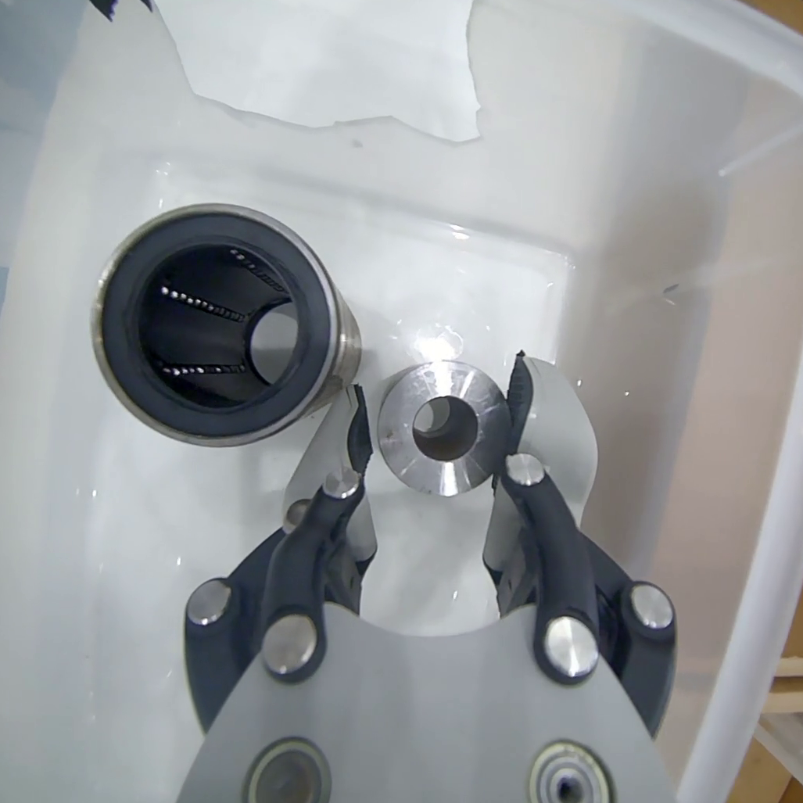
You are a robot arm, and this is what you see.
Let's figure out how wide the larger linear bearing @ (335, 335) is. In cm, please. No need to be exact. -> 5
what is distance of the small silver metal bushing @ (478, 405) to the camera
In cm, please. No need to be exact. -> 10
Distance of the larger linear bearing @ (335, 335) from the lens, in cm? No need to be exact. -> 8
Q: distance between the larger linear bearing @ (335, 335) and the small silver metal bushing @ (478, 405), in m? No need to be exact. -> 0.04
